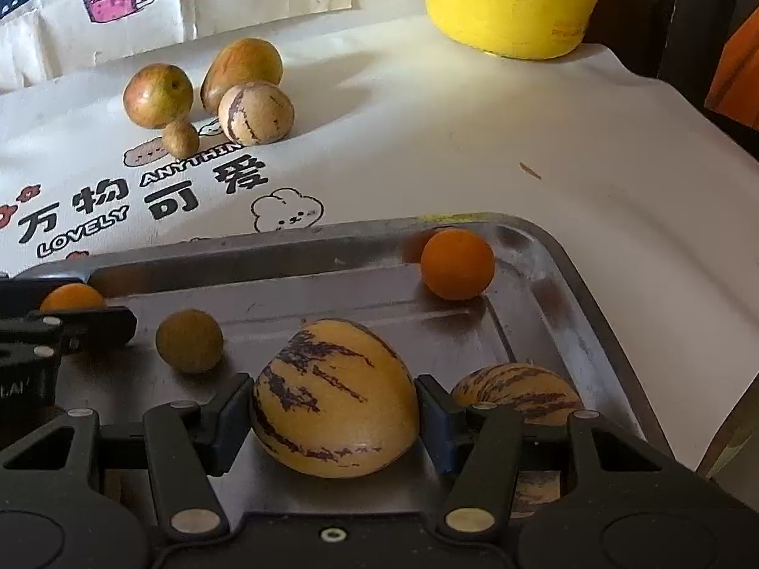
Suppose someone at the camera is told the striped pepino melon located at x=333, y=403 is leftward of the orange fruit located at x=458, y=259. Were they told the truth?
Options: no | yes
yes
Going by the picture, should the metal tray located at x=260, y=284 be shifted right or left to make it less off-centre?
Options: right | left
right
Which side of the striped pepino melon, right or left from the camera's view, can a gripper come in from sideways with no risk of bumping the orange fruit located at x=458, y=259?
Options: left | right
left
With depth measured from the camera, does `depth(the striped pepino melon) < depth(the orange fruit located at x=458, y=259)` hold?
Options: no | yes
yes
